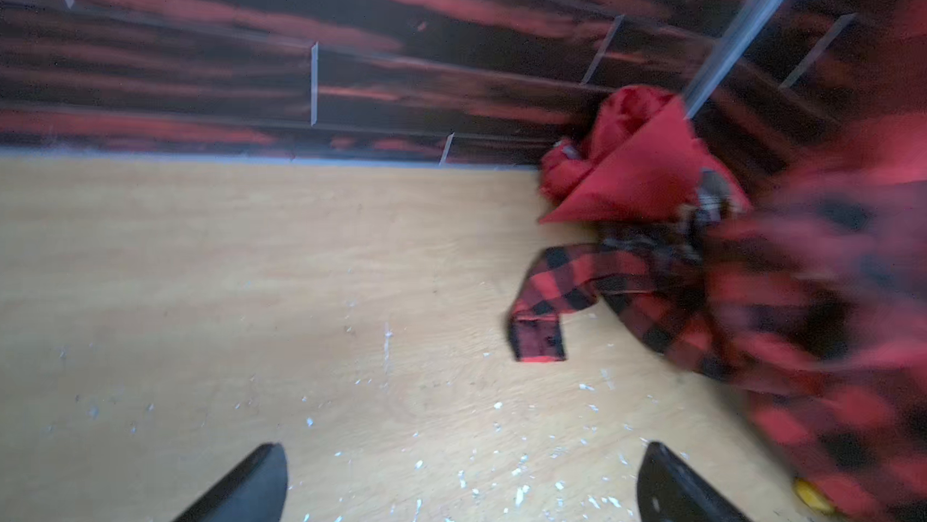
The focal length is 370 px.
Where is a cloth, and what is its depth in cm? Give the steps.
Location: (628, 176)
Edge pixels: (644, 85), (645, 221)
Size in the image = √((645 − 644)² + (221 − 85)²) = 136 px
Real size ≈ 22.7 cm
Distance = focal length × real size / size in the image = 370 × 22.7 / 136 = 61.8 cm
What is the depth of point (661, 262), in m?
0.530
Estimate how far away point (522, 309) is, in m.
0.479
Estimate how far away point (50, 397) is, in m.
0.293
